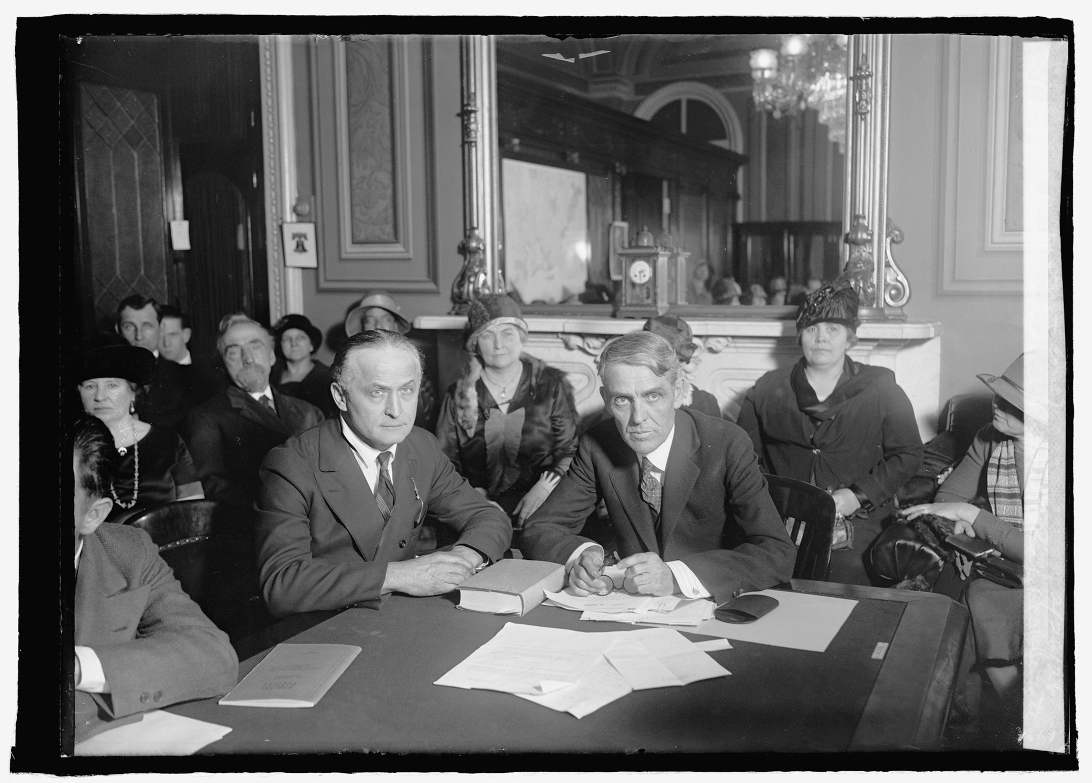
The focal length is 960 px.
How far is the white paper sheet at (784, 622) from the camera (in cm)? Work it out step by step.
Endpoints: (686, 631), (856, 601)
Actual size ~ 34.9 cm
Apparent size = sqrt((856 - 686)**2 + (631 - 601)**2) = 173 px
Depth = focal length * actual size / apparent size = 960 * 34.9 / 173 = 193.7 cm
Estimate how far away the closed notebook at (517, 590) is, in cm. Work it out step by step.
Endpoints: (462, 582), (559, 589)
Actual size ~ 21.3 cm
Apparent size = sqrt((559 - 462)**2 + (589 - 582)**2) = 97 px
Depth = focal length * actual size / apparent size = 960 * 21.3 / 97 = 210.8 cm
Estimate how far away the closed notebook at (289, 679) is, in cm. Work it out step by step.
Endpoints: (219, 703), (360, 649)
Actual size ~ 28.3 cm
Apparent size = sqrt((360 - 219)**2 + (703 - 649)**2) = 151 px
Depth = focal length * actual size / apparent size = 960 * 28.3 / 151 = 179.9 cm
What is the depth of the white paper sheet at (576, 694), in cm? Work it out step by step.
Endpoints: (516, 695), (604, 656)
Actual size ~ 17.4 cm
Apparent size = sqrt((604 - 516)**2 + (695 - 656)**2) = 96 px
Depth = focal length * actual size / apparent size = 960 * 17.4 / 96 = 174.0 cm
